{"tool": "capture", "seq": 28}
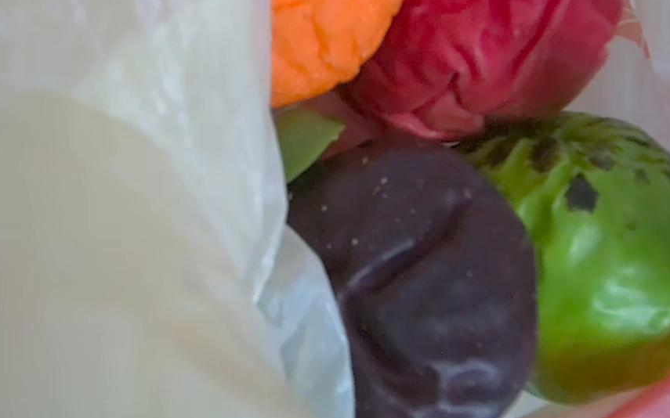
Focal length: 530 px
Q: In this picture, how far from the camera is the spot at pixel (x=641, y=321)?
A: around 4.6 inches
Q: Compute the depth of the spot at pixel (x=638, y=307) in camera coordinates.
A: around 4.6 inches
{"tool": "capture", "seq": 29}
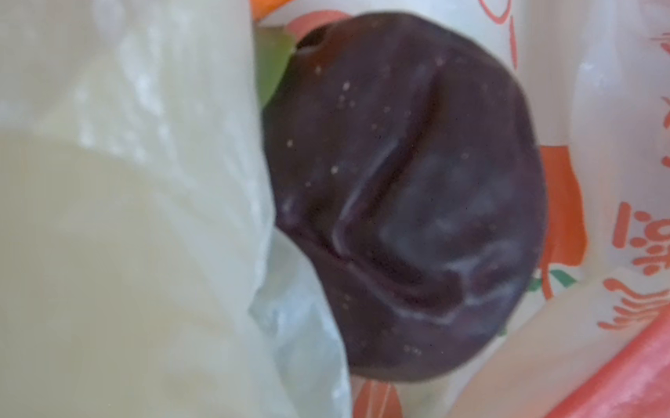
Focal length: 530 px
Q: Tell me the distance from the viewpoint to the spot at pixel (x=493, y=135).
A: around 3.6 inches
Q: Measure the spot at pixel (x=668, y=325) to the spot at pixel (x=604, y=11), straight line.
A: around 4.5 inches
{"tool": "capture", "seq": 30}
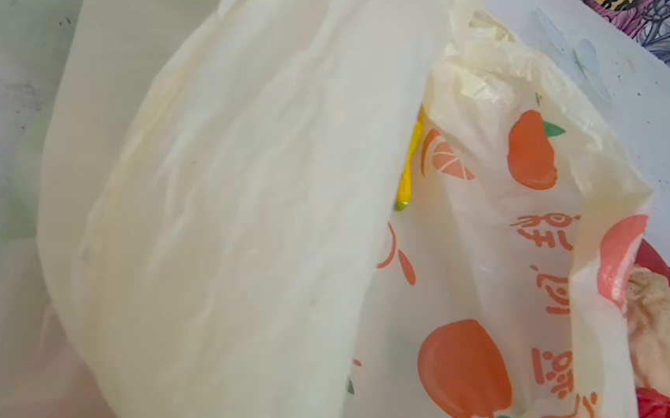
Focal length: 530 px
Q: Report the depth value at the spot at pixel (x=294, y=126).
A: around 3.3 inches
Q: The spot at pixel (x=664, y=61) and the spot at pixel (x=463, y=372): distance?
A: around 28.8 inches
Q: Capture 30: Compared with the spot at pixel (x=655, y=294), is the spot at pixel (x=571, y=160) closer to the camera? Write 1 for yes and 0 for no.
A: 1
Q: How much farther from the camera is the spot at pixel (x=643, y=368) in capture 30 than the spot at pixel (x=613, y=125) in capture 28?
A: 7.4 inches
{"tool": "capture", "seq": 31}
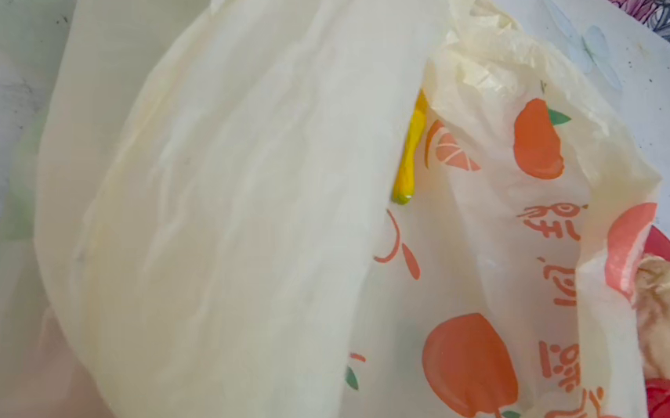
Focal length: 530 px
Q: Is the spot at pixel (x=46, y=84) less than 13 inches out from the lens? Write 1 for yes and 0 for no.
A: 1
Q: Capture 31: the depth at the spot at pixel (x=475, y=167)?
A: around 11.4 inches
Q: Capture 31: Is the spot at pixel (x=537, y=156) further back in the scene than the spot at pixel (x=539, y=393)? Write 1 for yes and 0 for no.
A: 1
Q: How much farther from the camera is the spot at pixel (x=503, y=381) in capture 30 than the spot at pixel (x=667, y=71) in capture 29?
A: 2.0 inches
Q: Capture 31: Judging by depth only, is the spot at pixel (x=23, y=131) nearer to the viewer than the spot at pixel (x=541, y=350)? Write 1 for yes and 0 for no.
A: 1
